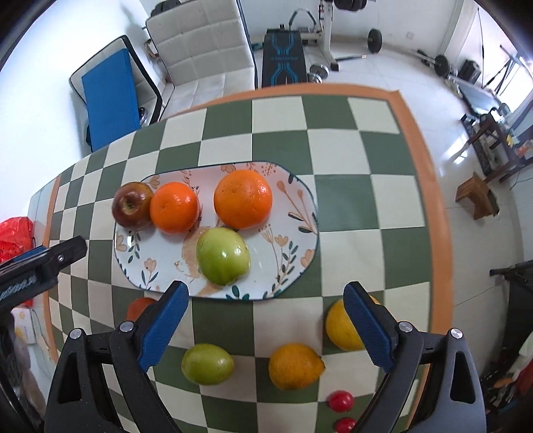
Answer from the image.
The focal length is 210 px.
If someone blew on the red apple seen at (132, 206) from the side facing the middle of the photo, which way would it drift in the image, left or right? left
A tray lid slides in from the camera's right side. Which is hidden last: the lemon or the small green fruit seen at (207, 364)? the small green fruit
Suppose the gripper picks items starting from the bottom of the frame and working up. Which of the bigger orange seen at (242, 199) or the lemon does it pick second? the bigger orange
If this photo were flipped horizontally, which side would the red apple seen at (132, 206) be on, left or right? right
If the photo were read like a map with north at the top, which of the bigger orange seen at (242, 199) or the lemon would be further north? the bigger orange
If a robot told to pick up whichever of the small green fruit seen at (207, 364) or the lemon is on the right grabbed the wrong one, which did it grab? the small green fruit
